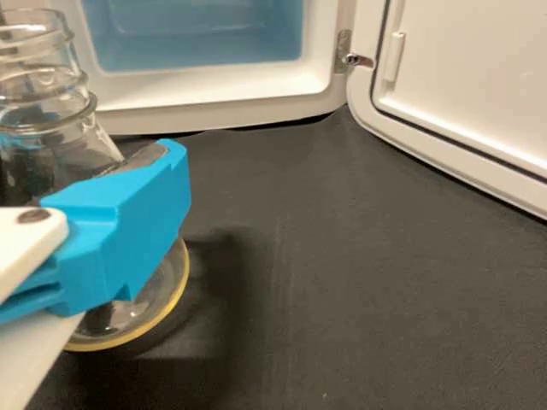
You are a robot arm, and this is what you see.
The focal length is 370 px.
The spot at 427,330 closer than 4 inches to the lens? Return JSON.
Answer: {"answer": false}
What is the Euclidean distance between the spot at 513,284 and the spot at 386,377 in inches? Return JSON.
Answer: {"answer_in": 3.7}
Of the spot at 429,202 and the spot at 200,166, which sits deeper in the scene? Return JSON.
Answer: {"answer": "spot at 200,166"}
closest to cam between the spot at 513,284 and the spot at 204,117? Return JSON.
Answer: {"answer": "spot at 513,284"}
